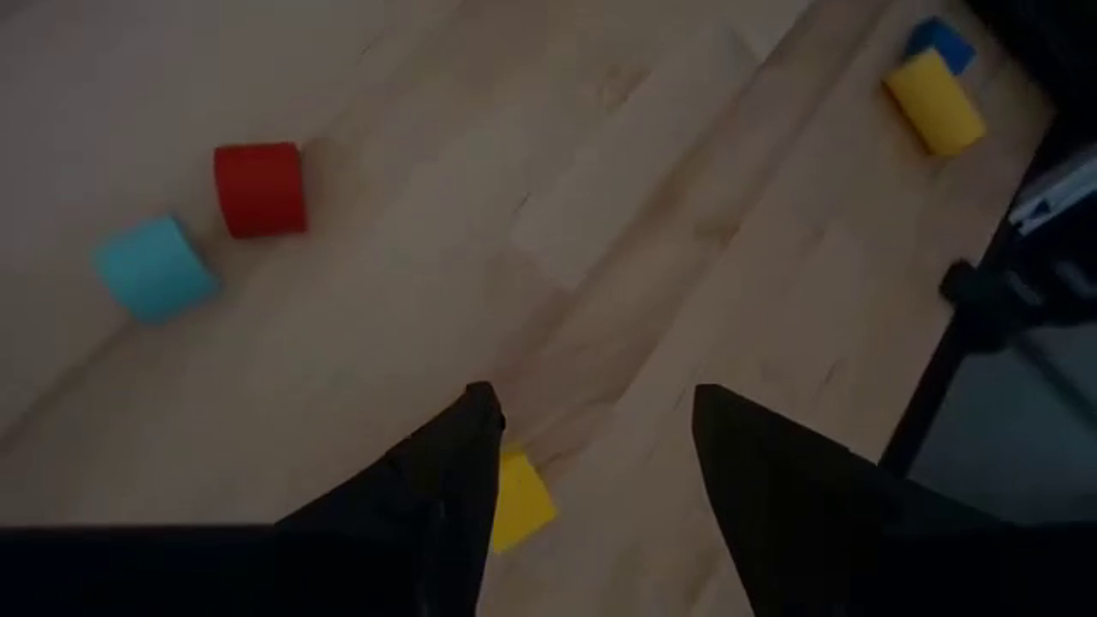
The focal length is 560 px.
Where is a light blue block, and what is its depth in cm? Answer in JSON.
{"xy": [155, 271], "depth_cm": 20.7}
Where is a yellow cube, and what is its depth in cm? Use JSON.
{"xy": [520, 499], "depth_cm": 22.4}
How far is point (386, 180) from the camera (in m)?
0.255
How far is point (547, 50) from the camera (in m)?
0.287
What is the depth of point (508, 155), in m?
0.273
